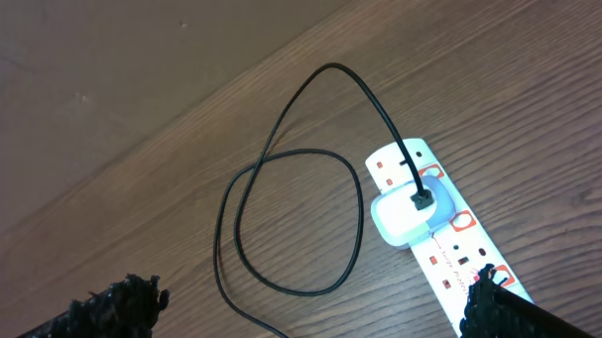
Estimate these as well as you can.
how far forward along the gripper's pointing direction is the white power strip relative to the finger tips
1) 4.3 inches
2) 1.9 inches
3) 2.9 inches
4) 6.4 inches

4

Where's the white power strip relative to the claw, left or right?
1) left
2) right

2

